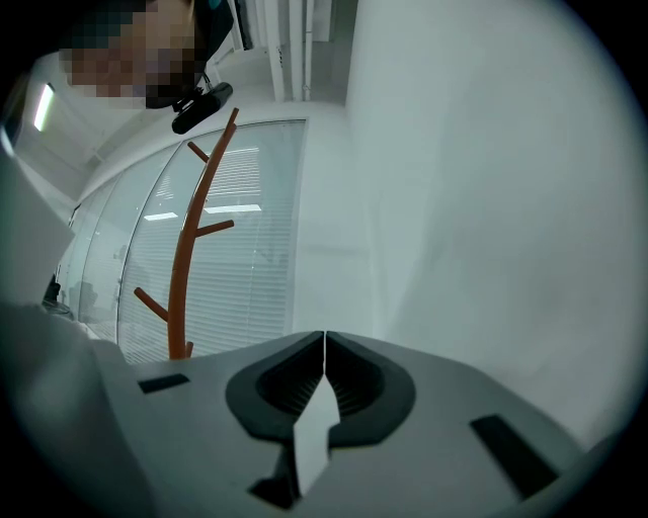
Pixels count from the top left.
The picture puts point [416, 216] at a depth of 28 centimeters.
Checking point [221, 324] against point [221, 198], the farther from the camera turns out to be point [221, 198].
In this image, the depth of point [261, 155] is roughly 62 centimeters.
